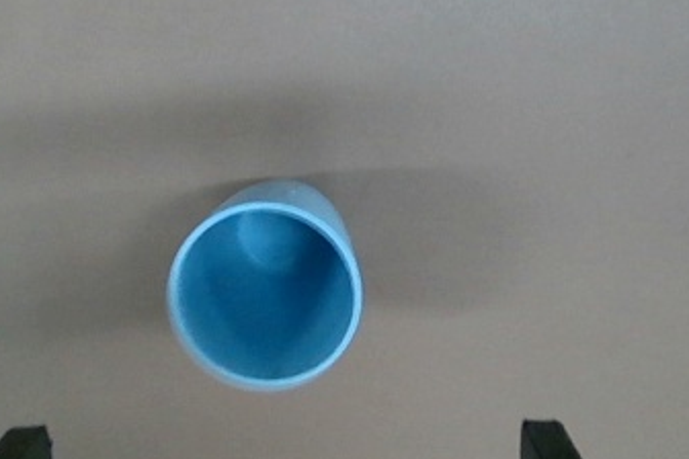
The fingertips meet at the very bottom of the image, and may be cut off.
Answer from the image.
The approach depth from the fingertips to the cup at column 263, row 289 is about 9 inches.
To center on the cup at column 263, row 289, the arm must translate left.
